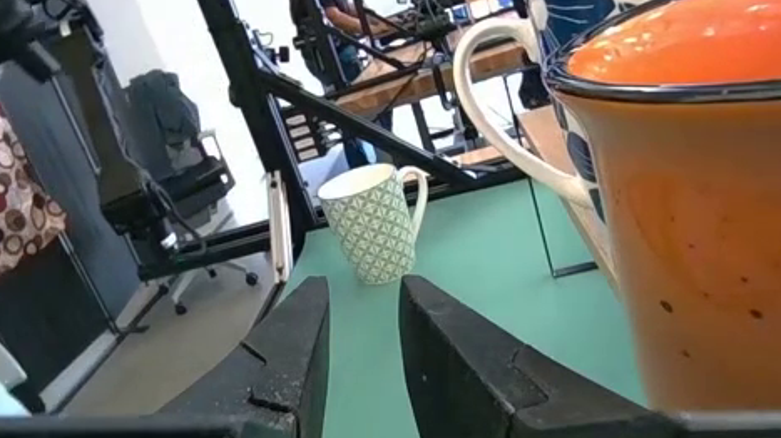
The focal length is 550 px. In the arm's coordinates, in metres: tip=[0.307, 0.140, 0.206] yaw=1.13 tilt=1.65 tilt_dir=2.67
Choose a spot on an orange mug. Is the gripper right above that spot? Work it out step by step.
Orange mug: at (728, 201)
Going straight down, the gripper lands: below the image
Error right in the image ≈ 0.050 m
Error up in the image ≈ -0.031 m, after correcting for the viewing angle (in raw pixels, the point is above the landing spot)
Image right, in the arm's axes = (cos(yaw), sin(yaw)) = (cos(1.13), sin(1.13)) = (0.427, 0.904)
Image up, in the arm's axes = (-sin(yaw), cos(yaw)) = (-0.904, 0.427)
Move = error right × image right + error up × image up = 0.050 × (0.427, 0.904) + (-0.031) × (-0.904, 0.427) = (0.049, 0.032) m
Goal = tip + move = (0.307, 0.140) + (0.049, 0.032) = (0.356, 0.172) m
Distance to move = √(0.049² + 0.032²) = 0.059 m
Lined up (within 0.02 m)? 0.059 ≥ 0.02, so no
